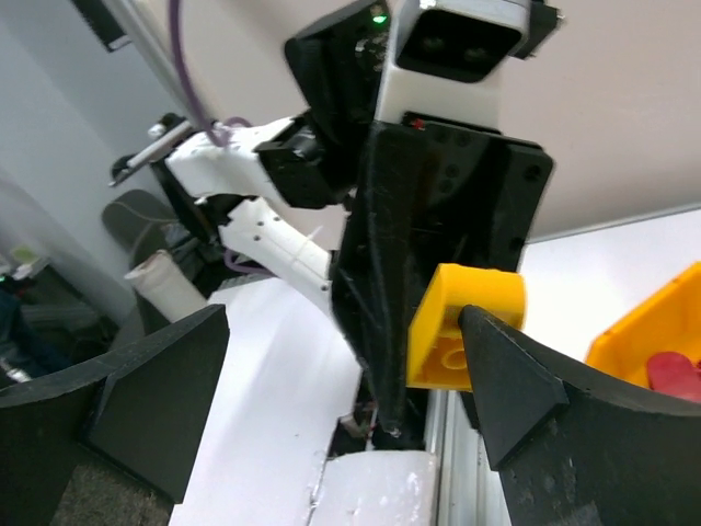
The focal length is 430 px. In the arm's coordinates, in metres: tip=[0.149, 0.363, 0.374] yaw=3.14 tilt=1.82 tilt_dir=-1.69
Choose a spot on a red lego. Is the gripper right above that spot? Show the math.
Red lego: at (675, 374)
Spot straight below the gripper: (390, 392)
Gap right in the image ~ 0.187 m
Gap up in the image ~ 0.157 m
Image right, in the arm's axes = (cos(yaw), sin(yaw)) = (cos(3.14), sin(3.14)) = (-1.000, 0.002)
Image up, in the arm's axes = (-sin(yaw), cos(yaw)) = (-0.002, -1.000)
Move = gap right * image right + gap up * image up = 0.187 * (-1.000, 0.002) + 0.157 * (-0.002, -1.000) = (-0.187, -0.157) m
Goal = tip + move = (0.149, 0.363) + (-0.187, -0.157) = (-0.038, 0.206) m
Length of the move = sqrt((-0.187)**2 + (-0.157)**2) = 0.244 m
Lined up (within 0.02 m)? 0.244 >= 0.02, so no
